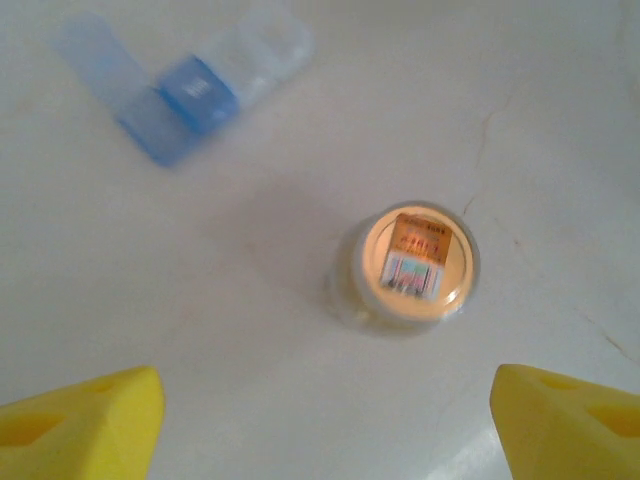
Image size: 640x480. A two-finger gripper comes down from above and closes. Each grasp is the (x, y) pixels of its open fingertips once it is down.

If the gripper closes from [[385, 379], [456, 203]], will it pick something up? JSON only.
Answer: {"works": true}

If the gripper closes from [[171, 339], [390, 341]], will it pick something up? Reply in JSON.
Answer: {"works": false, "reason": "finger_hits_object"}

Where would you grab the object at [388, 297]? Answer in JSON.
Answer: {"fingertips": [[354, 205], [439, 347]]}

